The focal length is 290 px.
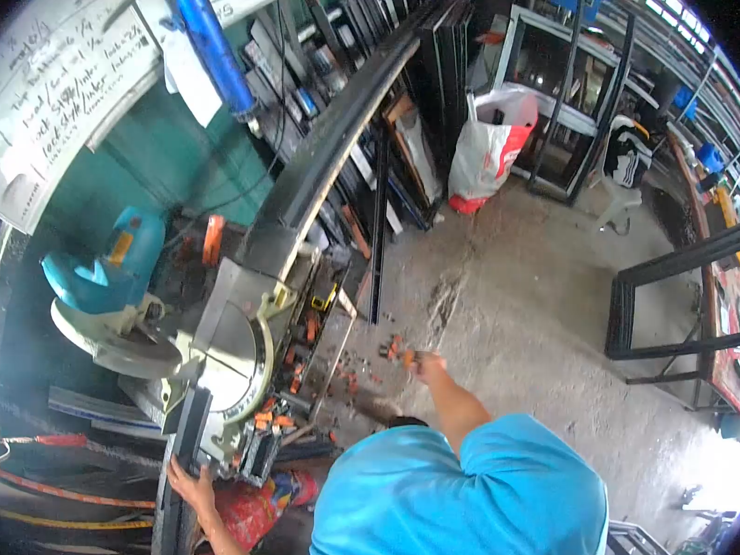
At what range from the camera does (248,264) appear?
0.640 metres

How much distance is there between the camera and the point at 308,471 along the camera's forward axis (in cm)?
112.6

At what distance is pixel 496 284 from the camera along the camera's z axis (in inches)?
58.19

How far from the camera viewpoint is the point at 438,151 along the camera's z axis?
1551 mm

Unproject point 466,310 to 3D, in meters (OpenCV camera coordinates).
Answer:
(0.513, 0.170, 1.452)

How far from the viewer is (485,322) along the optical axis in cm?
141.5

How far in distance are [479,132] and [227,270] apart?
3.488ft

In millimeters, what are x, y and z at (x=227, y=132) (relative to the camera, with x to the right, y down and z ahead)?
(-521, -552, 869)

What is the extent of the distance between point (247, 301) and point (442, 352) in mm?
1051

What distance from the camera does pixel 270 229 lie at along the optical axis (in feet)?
2.165

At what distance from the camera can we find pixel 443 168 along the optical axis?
62.55 inches

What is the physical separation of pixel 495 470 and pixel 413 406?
46.11 inches

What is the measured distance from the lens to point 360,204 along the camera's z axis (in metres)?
1.359

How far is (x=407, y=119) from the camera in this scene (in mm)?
1247

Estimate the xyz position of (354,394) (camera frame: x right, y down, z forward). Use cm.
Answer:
(-7.5, 57.7, 133.2)

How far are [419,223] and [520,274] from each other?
64.9cm

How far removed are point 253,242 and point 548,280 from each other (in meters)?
1.559

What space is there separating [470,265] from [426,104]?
38.48 inches
